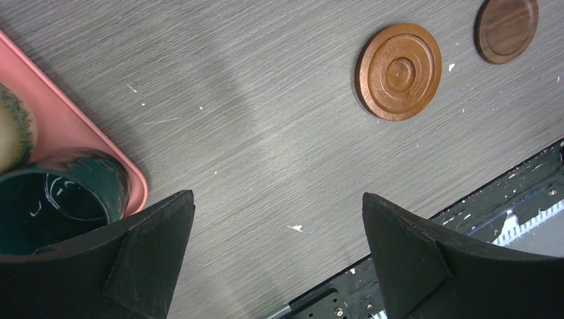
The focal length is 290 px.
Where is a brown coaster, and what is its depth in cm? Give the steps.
Location: (400, 64)
Endpoints: (399, 24), (399, 119)
Size in pixels = 119 − 24 = 95 px
True size ≈ 10.7 cm
Distance from the camera = focal length × true size ÷ size in pixels = 290 × 10.7 ÷ 95 = 32.7 cm
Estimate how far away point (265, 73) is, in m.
0.31
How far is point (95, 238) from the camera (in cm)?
8.3
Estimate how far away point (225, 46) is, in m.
0.29
